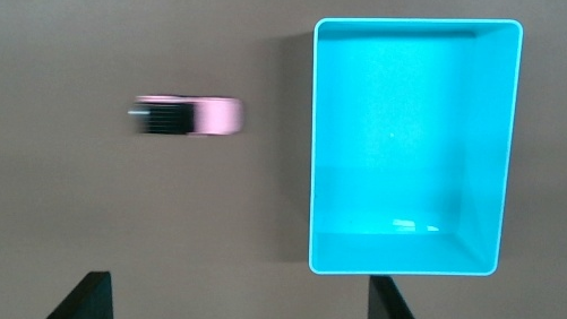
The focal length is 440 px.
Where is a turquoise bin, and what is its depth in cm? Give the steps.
Position in the image: (414, 94)
Opposite edges: (312, 144), (509, 148)
Span in pixels = √((509 - 312)² + (148 - 144)²) = 197 px
Real span ≈ 24.3 cm
Depth = focal length · real span / span in pixels = 440 · 24.3 / 197 = 54.3 cm
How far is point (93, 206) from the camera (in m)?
0.633
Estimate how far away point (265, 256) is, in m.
0.642
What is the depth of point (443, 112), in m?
0.599
